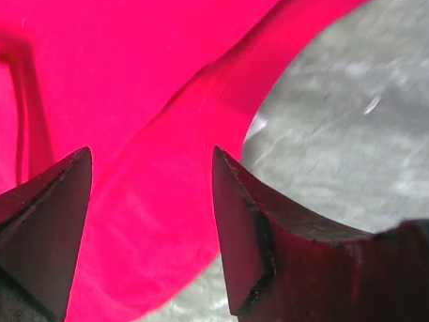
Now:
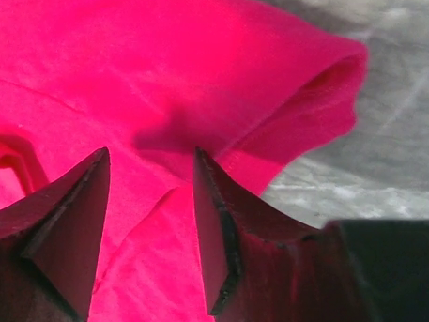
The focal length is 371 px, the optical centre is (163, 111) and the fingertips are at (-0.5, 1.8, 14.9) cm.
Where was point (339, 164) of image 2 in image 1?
[353, 41]
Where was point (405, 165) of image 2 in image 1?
[411, 35]
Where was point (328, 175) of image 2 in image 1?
[341, 53]
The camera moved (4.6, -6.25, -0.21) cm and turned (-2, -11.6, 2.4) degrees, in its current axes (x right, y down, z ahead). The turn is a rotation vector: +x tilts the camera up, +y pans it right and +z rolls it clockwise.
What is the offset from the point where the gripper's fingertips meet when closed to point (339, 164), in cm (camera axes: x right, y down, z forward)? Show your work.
In image 1: (353, 41)
Lens distortion: small
Without the rotation = (353, 41) rotated by (2, 11.6, -2.4) degrees = (459, 6)
Parallax in y = 6 - 164 = -158 px
Pixels from centre = 6 - 111 = -105 px
Depth = (focal length × move down - pixels from centre × move ahead) / parallax = (371 × (-6.25) - (-105) × (-0.21)) / (-158) = (-2318.75 - 22.05) / (-158) = -2340.8 / (-158) = 14.8 cm
Right of the camera = (x - centre x) × depth / focal length = (339 - 163) × 14.8 / 371 = 7.0 cm
Down from the camera = (y - centre y) × depth / focal length = (164 - 111) × 14.8 / 371 = 2.1 cm
Offset = (right, down, depth) - fingertips = (7.0, 2.1, 14.8) - (-0.5, 1.8, 14.9) = (7.5, 0.3, -0.1) cm
If I closed now, would that point be between the fingertips? no
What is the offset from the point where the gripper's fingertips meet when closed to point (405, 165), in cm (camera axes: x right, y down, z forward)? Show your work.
In image 1: (411, 35)
Lens distortion: small
Without the rotation = (411, 35) rotated by (2, 11.6, -2.4) degrees = (537, -8)
Parallax in y = -8 - 165 = -173 px
Pixels from centre = -8 - 111 = -119 px
Depth = (focal length × move down - pixels from centre × move ahead) / parallax = (371 × (-6.25) - (-119) × (-0.21)) / (-173) = (-2318.75 - 24.99) / (-173) = -2343.74 / (-173) = 13.5 cm
Right of the camera = (x - centre x) × depth / focal length = (405 - 163) × 13.5 / 371 = 8.8 cm
Down from the camera = (y - centre y) × depth / focal length = (165 - 111) × 13.5 / 371 = 2.0 cm
Offset = (right, down, depth) - fingertips = (8.8, 2.0, 13.5) - (-0.5, 1.8, 14.9) = (9.3, 0.2, -1.4) cm
If I closed now, would that point be between the fingertips? no
